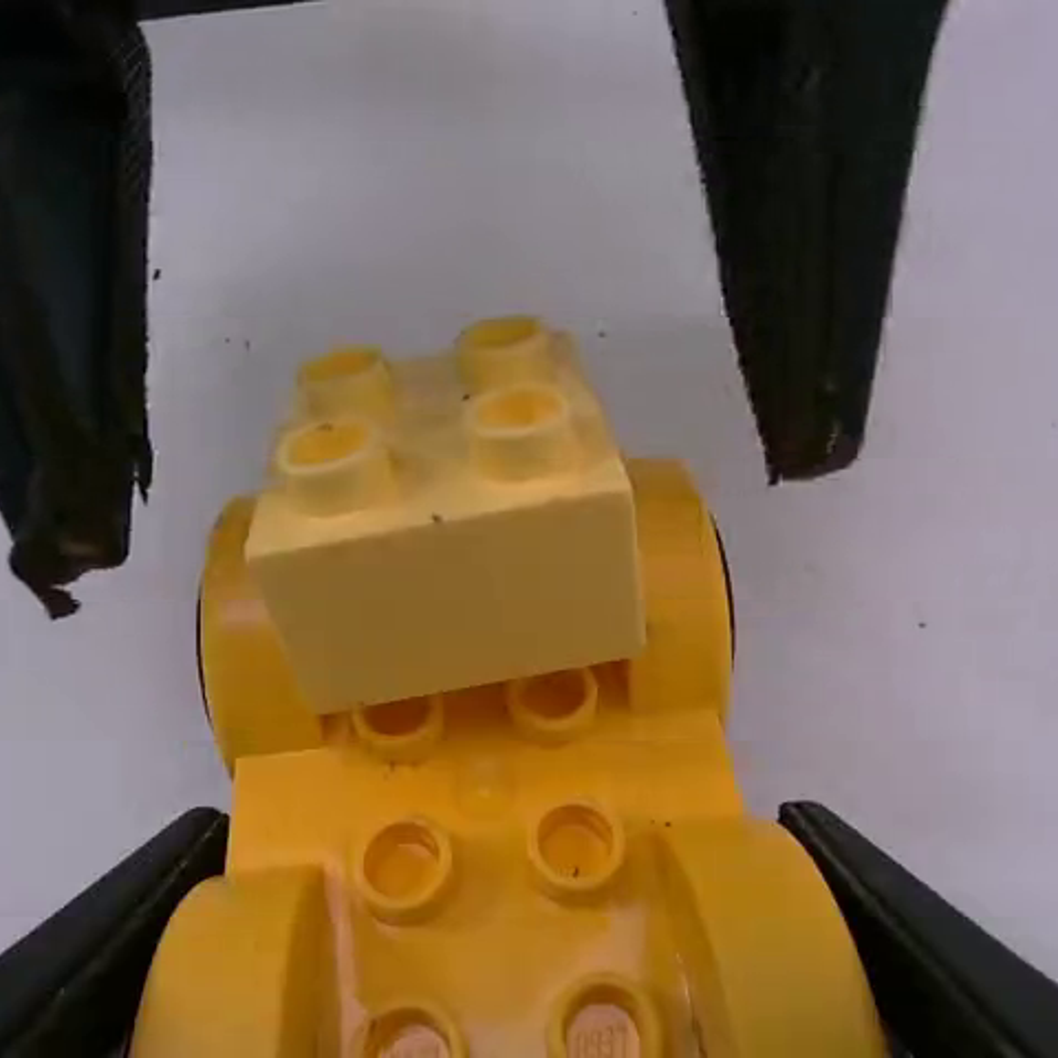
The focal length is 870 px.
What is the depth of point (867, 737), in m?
0.109
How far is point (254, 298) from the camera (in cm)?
17.2
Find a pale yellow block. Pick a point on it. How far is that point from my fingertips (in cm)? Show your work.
Where the fingertips would meet: pixel (513, 856), depth ≈ 9.5 cm
Pale yellow block: pixel (463, 607), depth ≈ 8.0 cm
Forward = object depth − fingertip depth = 8.0 − 9.5 = -1.5 cm
Right of the fingertips ≈ -0.5 cm
Down from the fingertips ≈ -2.9 cm
Total distance = √(forward² + right² + down²) = √((-1.5)² + (-0.5)² + (-2.9)²) = 3.3 cm
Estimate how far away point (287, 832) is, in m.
0.086
